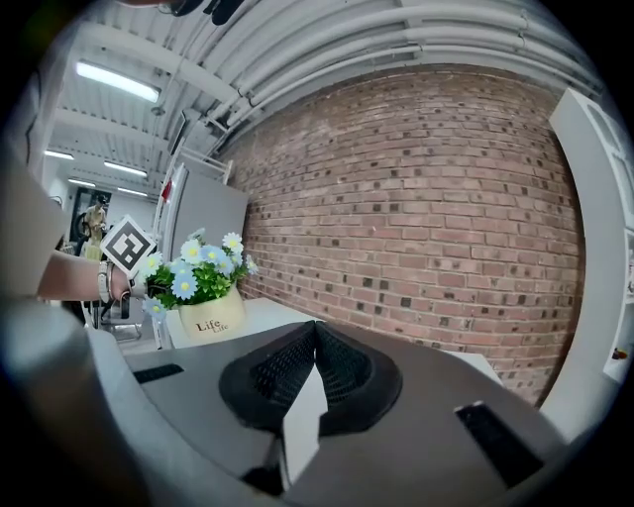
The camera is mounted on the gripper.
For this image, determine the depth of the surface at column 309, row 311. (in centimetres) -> 81.2cm.
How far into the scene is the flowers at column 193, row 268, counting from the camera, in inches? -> 7.5in.
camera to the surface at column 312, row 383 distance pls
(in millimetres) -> 314mm.
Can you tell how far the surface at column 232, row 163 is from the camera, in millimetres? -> 1392mm.
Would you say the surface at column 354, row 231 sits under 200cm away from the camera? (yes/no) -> Yes.
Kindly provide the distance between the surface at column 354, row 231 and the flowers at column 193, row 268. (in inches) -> 25.8in.
